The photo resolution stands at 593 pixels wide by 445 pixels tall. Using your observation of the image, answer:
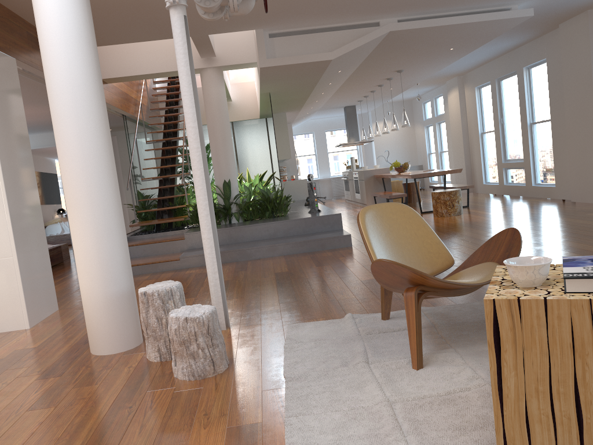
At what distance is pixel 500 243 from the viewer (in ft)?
9.28

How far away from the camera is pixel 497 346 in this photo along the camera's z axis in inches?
64.5

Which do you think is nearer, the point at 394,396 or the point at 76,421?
the point at 394,396

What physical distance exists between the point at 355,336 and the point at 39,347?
7.32 feet

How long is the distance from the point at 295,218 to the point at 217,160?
1430 mm

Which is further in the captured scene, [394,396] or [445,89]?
[445,89]

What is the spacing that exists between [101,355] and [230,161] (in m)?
4.47

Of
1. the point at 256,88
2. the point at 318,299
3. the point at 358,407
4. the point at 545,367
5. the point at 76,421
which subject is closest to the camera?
the point at 545,367

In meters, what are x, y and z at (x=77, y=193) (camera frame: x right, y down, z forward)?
(-1.33, -0.17, 3.12)

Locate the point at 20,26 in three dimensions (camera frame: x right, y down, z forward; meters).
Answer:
(-2.53, -1.79, 4.70)

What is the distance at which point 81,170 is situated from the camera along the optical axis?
3.10 meters

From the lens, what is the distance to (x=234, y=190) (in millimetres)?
7393

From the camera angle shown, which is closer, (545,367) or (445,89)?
(545,367)

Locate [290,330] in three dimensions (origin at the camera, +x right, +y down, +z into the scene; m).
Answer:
(-0.03, 0.68, 3.23)

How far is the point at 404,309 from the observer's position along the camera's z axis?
3398mm

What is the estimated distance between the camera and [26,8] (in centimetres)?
456

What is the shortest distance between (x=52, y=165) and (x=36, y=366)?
795cm

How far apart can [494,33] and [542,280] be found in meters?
6.30

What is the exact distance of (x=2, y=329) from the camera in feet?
13.6

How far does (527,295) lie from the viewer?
160 centimetres

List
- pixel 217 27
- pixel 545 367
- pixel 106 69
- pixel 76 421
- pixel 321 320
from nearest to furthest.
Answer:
pixel 545 367 → pixel 76 421 → pixel 321 320 → pixel 217 27 → pixel 106 69

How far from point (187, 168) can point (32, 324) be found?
21.4 feet

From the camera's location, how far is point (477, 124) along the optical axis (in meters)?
11.3
